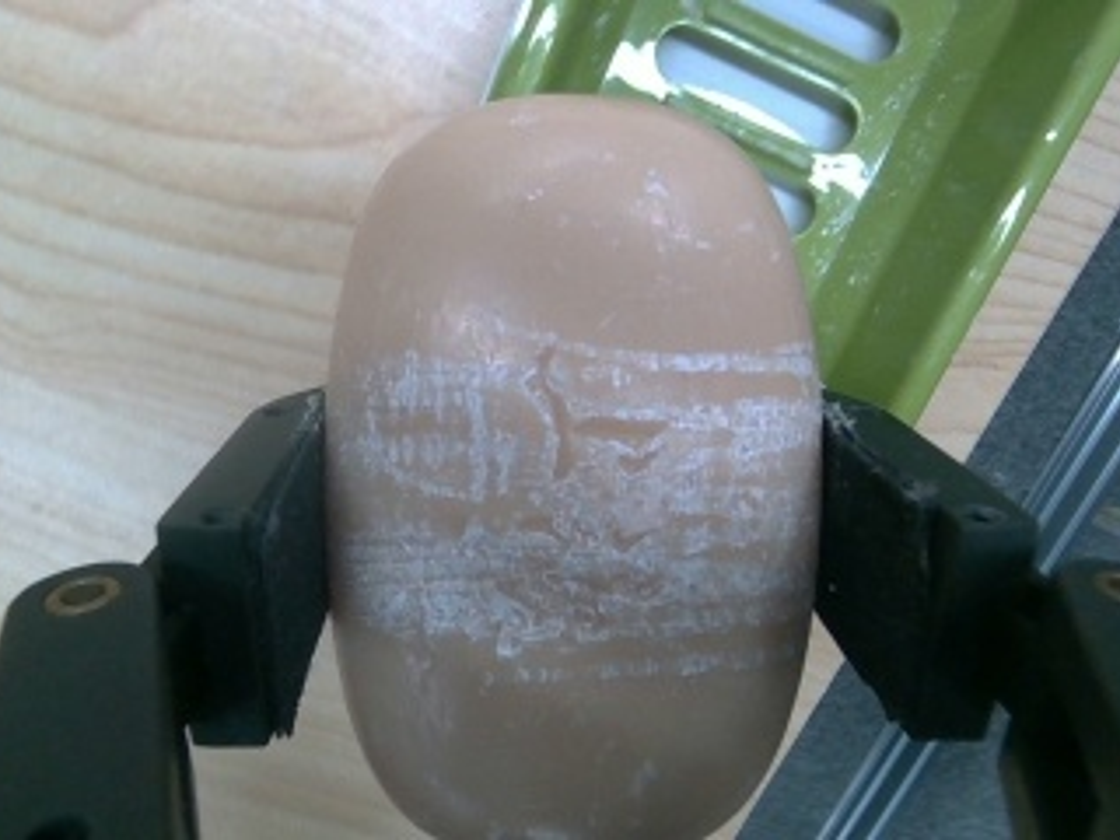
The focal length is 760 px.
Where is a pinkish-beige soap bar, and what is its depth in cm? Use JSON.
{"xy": [568, 456], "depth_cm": 6.7}
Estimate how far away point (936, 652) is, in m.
0.068
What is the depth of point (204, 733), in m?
0.069
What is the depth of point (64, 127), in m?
0.150
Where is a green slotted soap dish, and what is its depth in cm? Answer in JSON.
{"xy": [967, 159], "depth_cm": 14.2}
